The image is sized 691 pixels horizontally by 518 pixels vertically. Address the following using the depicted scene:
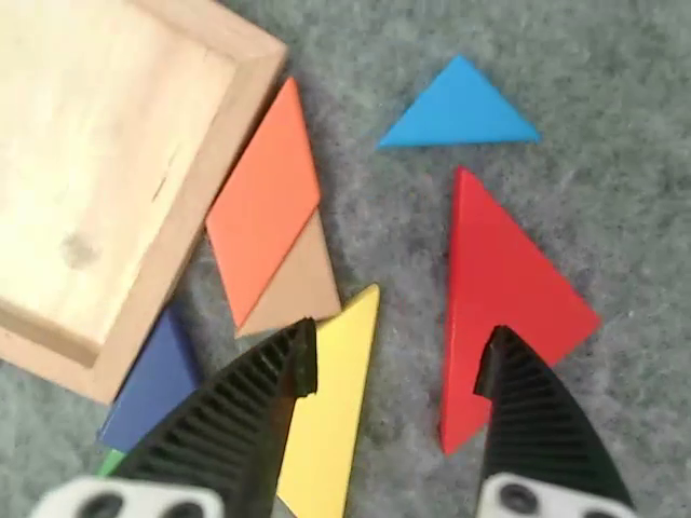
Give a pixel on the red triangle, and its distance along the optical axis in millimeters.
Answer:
(496,291), 154 millimeters

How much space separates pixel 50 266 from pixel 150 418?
5.7cm

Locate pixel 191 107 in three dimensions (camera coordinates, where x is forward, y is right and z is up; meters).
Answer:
(0.144, -0.043, 0.043)

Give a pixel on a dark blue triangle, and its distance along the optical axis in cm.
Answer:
(157, 379), 15.5 cm

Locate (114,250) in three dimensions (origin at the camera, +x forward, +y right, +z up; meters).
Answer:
(0.153, -0.070, 0.001)

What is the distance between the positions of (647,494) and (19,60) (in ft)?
0.834

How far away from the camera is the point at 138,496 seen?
0.234ft

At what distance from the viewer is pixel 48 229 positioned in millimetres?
151

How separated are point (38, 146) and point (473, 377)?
152 mm

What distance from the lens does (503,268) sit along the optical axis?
0.500ft

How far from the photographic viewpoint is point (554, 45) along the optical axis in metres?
0.148

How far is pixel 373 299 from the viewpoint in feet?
0.511

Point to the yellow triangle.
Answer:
[329,410]

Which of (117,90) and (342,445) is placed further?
(342,445)

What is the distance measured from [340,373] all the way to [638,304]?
0.103 metres

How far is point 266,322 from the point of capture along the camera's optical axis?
154 mm

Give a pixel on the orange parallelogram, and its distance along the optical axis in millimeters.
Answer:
(265, 209), 146 millimeters

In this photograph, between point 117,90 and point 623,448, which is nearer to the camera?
point 117,90

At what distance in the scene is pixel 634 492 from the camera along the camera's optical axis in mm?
180

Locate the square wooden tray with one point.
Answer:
(178, 228)

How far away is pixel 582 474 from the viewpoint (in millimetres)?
78

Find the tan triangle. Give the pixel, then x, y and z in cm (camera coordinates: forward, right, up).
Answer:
(296, 285), at (15.3, -1.4, -1.0)

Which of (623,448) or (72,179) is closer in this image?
(72,179)
